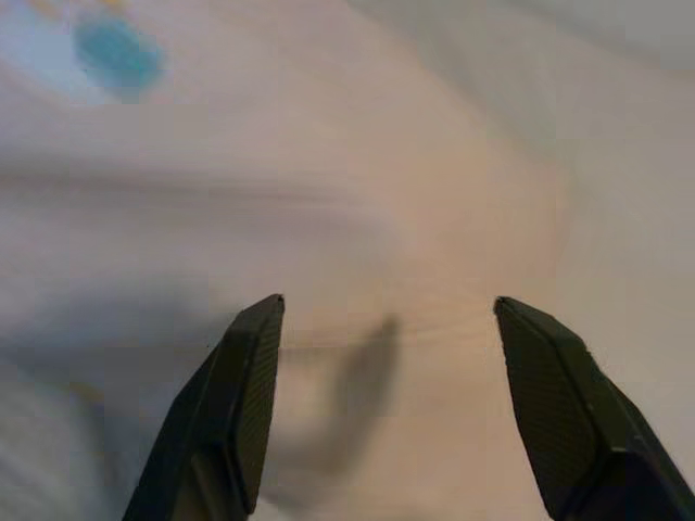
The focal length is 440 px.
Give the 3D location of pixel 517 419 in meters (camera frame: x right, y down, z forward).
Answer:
(0.038, 0.037, 0.097)

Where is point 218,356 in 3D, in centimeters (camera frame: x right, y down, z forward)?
(-2.4, 1.9, 8.2)

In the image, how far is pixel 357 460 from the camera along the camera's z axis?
13.8cm

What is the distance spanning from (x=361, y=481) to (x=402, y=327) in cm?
5.0

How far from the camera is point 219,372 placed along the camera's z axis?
79 mm

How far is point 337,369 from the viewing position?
14.5 centimetres

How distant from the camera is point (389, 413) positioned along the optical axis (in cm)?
14.3

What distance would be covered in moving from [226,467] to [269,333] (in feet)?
0.10

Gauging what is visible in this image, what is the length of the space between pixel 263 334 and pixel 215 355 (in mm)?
11

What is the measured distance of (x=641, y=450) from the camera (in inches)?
2.63

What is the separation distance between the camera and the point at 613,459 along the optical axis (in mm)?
68

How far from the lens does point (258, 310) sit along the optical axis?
99mm

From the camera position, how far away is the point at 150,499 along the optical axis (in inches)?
2.44

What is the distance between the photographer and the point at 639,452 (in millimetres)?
67

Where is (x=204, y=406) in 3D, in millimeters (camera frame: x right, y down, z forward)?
(-24, 25, 73)
